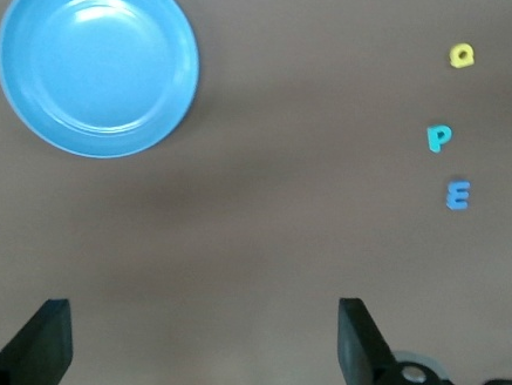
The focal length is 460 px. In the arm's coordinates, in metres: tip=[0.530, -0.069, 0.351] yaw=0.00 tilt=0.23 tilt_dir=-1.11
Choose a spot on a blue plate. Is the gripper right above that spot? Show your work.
Blue plate: pixel (99, 60)
Where the gripper would land: (191, 105)
Error right in the picture ≈ -0.093 m
Error up in the picture ≈ 0.049 m
Picture right, in the arm's axes = (cos(yaw), sin(yaw)) = (cos(0.00), sin(0.00)) = (1.000, 0.000)
Picture up, in the arm's axes = (-sin(yaw), cos(yaw)) = (0.000, 1.000)
Move = error right × picture right + error up × picture up = -0.093 × (1.000, 0.000) + 0.049 × (0.000, 1.000) = (-0.093, 0.049) m
Target = tip + move = (0.530, -0.069) + (-0.093, 0.049) = (0.437, -0.020) m
Length of the move = √((-0.093)² + 0.049²) = 0.105 m
Lined up (within 0.02 m)? 0.105 ≥ 0.02, so no
